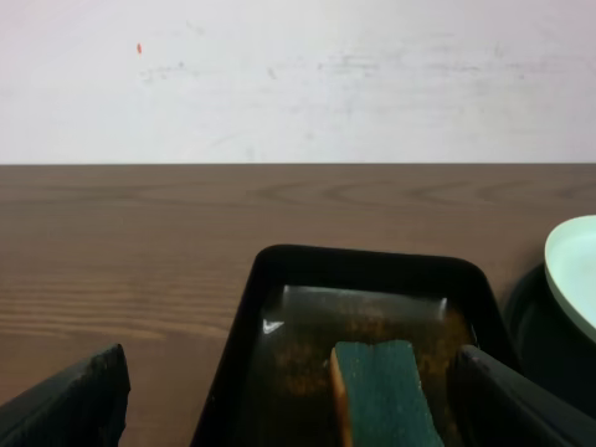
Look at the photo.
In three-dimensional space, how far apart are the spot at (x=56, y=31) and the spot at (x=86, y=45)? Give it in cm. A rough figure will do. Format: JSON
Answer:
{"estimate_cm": 4}
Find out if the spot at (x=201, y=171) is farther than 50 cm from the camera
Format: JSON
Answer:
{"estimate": true}
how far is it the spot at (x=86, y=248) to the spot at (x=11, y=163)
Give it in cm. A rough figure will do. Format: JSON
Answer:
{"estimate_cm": 30}
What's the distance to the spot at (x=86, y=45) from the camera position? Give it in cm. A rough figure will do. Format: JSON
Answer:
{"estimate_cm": 51}
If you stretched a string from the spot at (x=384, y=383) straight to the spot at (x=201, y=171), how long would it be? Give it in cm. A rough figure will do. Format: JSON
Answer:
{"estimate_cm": 43}
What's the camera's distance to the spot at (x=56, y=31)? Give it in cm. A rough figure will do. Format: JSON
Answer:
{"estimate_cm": 50}
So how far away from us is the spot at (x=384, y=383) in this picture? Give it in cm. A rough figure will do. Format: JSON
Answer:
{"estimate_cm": 25}
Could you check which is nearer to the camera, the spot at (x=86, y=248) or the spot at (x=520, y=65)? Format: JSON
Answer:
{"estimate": "spot at (x=86, y=248)"}
